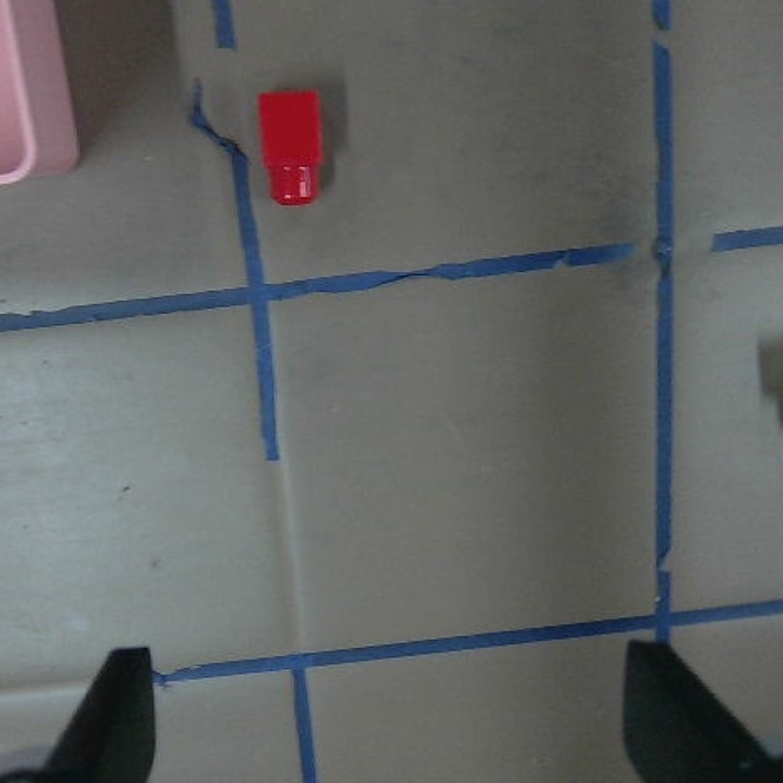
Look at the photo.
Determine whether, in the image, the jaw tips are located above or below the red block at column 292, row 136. Below.
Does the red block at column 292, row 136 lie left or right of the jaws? Left.
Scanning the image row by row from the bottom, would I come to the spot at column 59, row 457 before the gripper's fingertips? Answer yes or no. No.
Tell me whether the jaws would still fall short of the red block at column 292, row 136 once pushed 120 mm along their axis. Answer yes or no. Yes.
